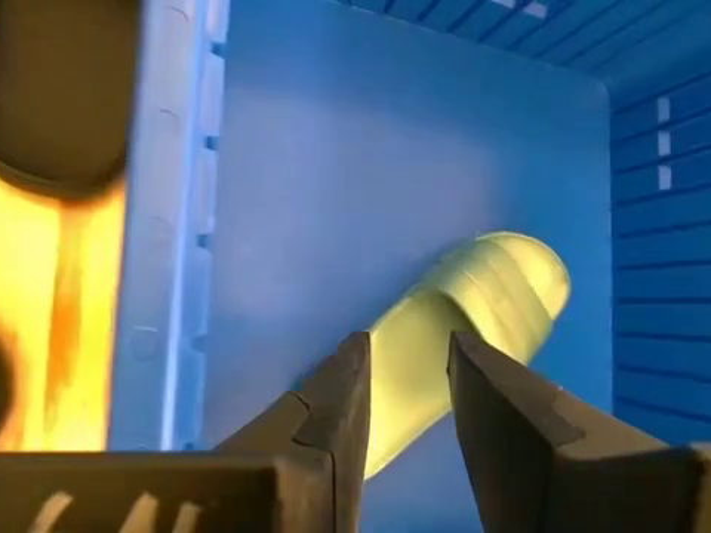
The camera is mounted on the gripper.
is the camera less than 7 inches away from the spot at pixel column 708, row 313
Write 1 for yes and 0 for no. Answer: 0
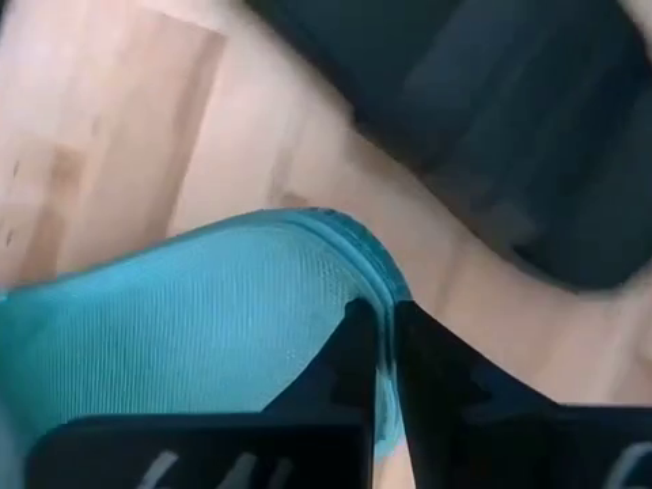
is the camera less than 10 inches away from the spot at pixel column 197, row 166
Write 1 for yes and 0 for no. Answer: 1
